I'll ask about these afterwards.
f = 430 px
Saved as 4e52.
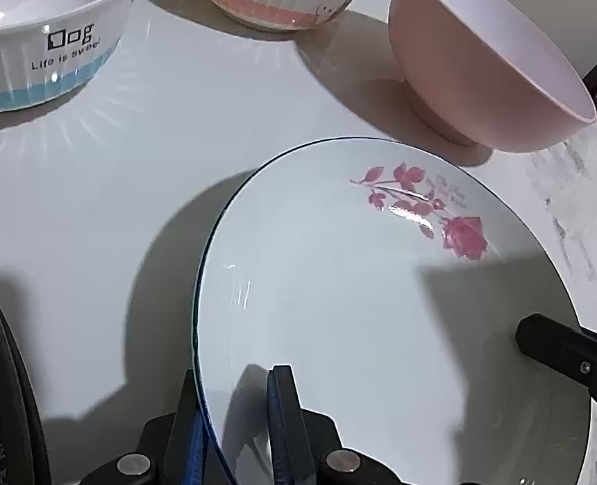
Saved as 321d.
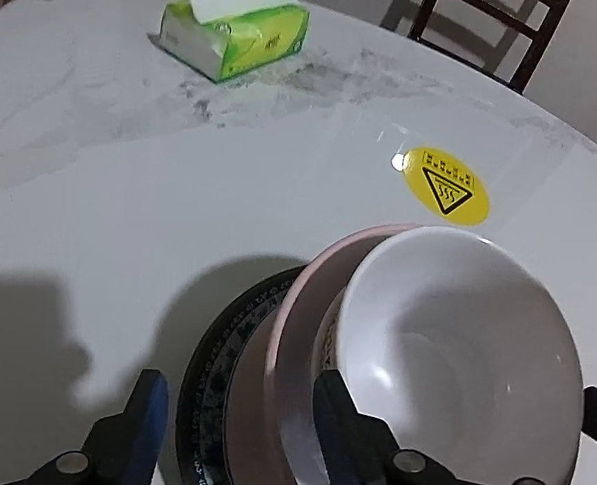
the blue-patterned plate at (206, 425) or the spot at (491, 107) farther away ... The spot at (491, 107).
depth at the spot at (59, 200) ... 10.6 in.
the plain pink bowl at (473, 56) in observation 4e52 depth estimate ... 7.2 in.
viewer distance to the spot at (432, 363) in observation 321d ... 7.5 in.
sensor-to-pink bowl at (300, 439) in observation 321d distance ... 4.9 in.
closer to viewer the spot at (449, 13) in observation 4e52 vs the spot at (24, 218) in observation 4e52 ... The spot at (24, 218) in observation 4e52.
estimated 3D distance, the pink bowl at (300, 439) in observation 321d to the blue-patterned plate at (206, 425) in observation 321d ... 3.1 in.
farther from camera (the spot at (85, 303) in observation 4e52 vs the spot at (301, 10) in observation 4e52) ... The spot at (301, 10) in observation 4e52.
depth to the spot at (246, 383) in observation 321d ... 7.4 in.
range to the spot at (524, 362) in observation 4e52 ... 6.8 in.
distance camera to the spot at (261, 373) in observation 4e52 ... 5.0 in.
